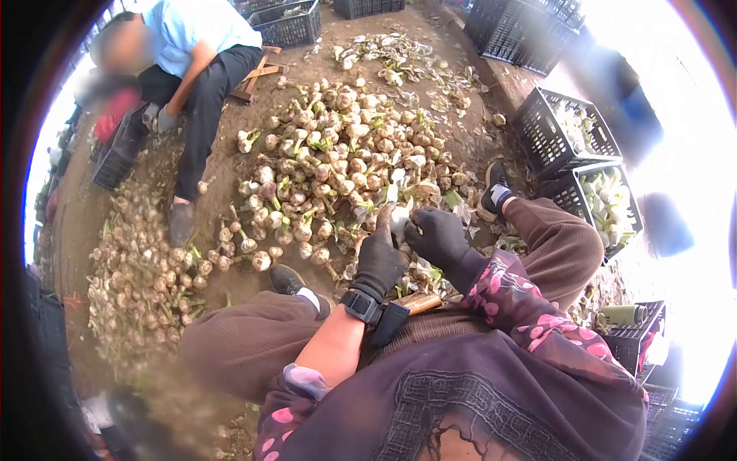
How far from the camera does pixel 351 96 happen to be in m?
0.768

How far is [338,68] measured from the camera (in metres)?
0.900

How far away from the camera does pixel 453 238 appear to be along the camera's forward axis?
0.355 m

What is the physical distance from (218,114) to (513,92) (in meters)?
1.223

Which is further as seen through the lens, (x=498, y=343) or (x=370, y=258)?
(x=370, y=258)

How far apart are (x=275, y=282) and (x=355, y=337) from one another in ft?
1.557

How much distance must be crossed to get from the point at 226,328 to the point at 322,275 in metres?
0.410

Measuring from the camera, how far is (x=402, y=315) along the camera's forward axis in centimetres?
32.8

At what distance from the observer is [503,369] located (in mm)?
170

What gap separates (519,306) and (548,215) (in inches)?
12.03

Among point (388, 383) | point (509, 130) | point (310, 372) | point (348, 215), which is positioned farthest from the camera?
point (509, 130)

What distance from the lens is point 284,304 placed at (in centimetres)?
51.0

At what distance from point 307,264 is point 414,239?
438 mm

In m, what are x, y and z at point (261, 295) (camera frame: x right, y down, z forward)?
(-0.327, 0.152, 0.550)

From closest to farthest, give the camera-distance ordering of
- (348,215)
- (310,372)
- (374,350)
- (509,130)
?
(310,372) → (374,350) → (348,215) → (509,130)

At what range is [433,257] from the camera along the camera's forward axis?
1.195ft

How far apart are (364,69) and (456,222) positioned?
96.4 centimetres

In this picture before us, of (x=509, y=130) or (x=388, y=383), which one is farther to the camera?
(x=509, y=130)

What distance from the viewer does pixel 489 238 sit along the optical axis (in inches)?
29.47

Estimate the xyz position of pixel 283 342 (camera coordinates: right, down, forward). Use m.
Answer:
(-0.159, 0.164, 0.319)

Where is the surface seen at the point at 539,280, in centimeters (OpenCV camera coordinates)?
(29.5, 8.1, 37.6)

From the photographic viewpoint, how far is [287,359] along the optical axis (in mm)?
299

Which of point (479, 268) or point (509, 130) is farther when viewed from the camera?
point (509, 130)
